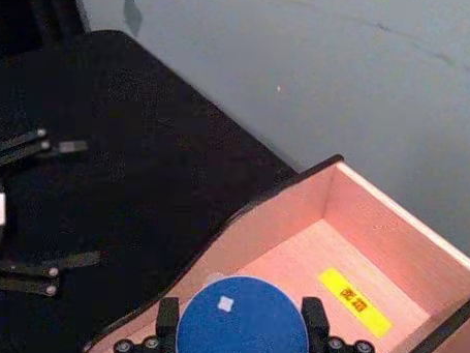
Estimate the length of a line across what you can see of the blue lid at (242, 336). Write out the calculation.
Actual span ≈ 4.8 cm
Opposite edges: (177, 339), (305, 334)
Apparent span = √((305 - 177)² + (339 - 334)²) = 128 px
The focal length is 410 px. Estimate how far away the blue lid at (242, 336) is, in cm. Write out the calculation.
Depth = focal length · actual span / apparent span = 410 · 4.8 / 128 = 15.4 cm
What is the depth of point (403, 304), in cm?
24.4
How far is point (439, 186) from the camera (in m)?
0.31
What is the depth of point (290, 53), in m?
0.38
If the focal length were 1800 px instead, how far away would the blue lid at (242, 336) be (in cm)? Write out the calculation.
Depth = focal length · actual span / apparent span = 1800 · 4.8 / 128 = 67.5 cm
